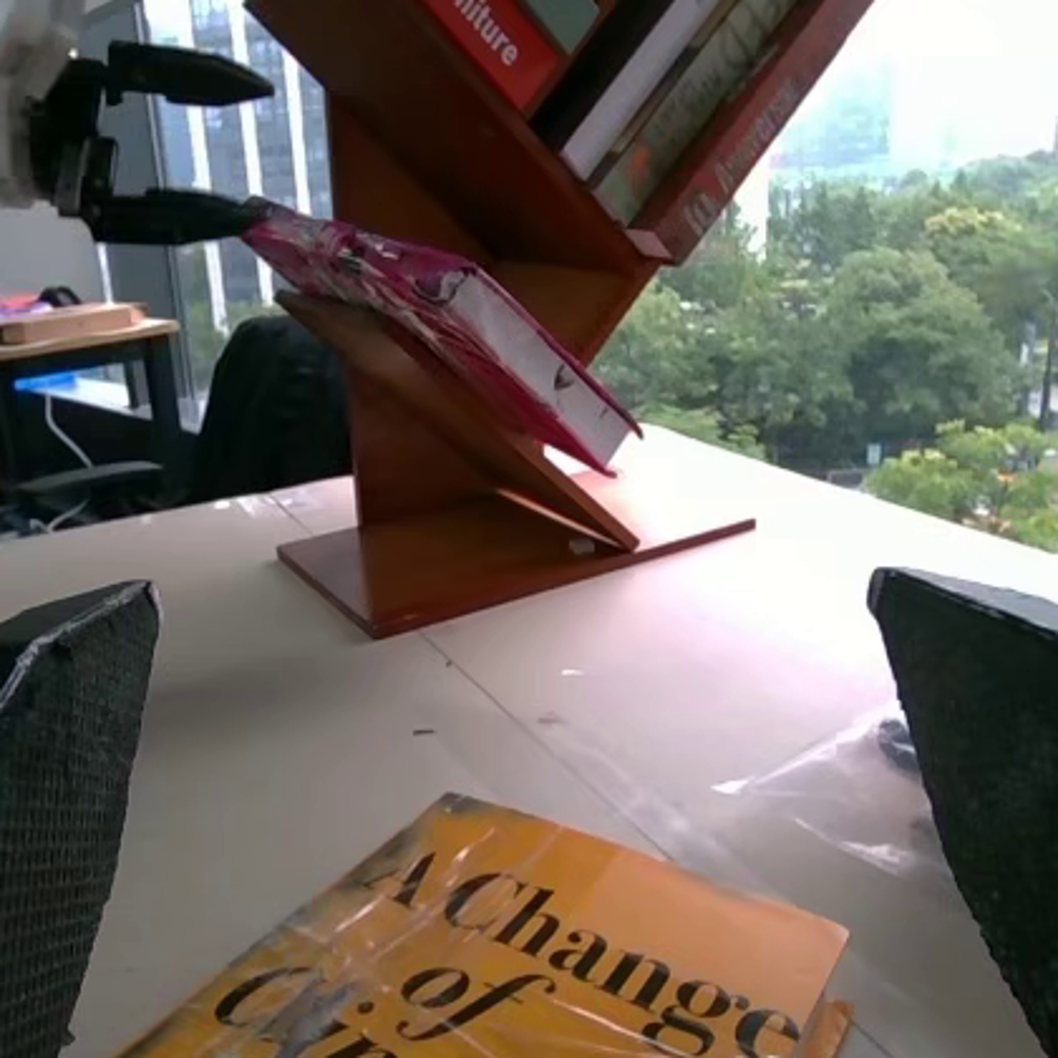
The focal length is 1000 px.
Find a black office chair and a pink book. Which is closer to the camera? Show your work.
Black office chair: at (255, 411), depth ≈ 103.6 cm
Pink book: at (442, 318), depth ≈ 47.6 cm
Depths: 47.6 < 103.6
Closer to the camera: pink book
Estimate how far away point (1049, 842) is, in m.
0.073
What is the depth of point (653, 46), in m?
0.531
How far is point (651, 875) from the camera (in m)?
0.334
